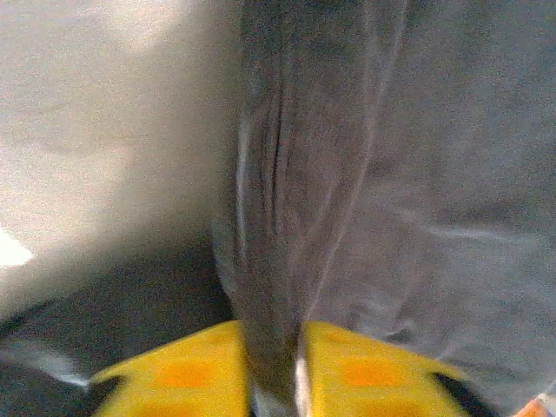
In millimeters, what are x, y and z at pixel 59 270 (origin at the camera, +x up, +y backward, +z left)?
(-25, -137, 87)

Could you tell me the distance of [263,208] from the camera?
130 mm

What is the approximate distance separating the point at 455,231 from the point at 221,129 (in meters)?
0.144

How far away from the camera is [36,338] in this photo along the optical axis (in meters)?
0.135

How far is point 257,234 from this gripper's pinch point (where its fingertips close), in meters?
0.044

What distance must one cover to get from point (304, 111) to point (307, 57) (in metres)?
0.019

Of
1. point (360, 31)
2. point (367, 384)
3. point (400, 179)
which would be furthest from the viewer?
point (400, 179)

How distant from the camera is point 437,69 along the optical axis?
146mm

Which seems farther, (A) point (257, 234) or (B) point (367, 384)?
(A) point (257, 234)

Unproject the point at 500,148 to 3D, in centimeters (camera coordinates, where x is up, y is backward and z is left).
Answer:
(3.2, -17.8, -12.0)

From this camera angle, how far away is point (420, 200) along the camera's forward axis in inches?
6.93

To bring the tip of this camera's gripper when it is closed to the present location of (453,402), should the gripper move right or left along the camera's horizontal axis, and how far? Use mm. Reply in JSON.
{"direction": "right", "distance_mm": 28}

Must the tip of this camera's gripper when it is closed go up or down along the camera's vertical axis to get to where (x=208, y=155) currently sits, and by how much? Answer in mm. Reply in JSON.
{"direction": "up", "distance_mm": 58}

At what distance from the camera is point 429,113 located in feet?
0.510

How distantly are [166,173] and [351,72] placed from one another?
0.083 meters

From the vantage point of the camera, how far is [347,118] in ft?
0.451

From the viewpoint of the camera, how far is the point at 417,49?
0.451 feet

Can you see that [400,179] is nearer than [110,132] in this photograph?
No

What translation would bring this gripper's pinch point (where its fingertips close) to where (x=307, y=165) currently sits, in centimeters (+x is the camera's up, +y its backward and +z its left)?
(5.3, -4.5, -1.3)

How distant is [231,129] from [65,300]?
9.7cm

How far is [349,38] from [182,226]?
103mm

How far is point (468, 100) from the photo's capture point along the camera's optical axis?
6.24 inches

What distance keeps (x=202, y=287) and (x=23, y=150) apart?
3.20 inches

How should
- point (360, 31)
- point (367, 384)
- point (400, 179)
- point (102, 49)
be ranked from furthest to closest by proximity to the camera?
point (400, 179)
point (360, 31)
point (102, 49)
point (367, 384)

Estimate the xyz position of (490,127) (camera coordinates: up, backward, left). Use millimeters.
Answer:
(42, -170, -110)

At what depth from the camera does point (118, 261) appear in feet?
0.485

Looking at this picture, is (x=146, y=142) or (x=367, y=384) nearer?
(x=367, y=384)
